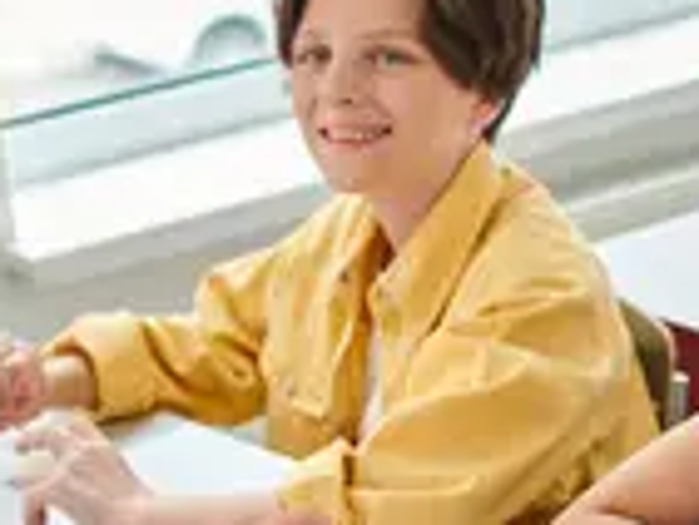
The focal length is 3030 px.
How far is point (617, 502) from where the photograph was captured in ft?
6.86

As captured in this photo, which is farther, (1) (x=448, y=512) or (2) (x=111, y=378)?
(2) (x=111, y=378)

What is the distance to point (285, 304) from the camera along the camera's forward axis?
2.50m

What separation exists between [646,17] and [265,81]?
579 mm

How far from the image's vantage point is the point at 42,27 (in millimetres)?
3518

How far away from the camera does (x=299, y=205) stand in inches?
132

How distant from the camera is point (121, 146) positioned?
3557 mm

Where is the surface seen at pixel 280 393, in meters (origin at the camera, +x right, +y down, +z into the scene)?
(-0.06, 0.11, 2.50)

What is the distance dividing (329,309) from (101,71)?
4.05 feet

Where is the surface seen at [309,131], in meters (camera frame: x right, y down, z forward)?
(-0.03, -0.10, 2.35)

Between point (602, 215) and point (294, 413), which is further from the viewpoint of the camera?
point (602, 215)

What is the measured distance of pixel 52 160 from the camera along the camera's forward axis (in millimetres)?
3494

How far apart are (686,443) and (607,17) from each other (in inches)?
72.9

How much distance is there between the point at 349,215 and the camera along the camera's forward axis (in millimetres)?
2439

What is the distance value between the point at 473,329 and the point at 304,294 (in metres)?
0.29

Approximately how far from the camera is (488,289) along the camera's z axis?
7.33 feet

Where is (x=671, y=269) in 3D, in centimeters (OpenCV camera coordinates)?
(30, 1, 281)

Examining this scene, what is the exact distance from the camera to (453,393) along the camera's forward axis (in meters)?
2.15

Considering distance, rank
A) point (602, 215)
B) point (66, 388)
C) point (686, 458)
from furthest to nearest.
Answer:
point (602, 215), point (66, 388), point (686, 458)

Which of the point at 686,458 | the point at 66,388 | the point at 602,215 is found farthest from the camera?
the point at 602,215

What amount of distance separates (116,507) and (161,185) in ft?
4.18

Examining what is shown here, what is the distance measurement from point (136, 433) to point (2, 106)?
1.02 m
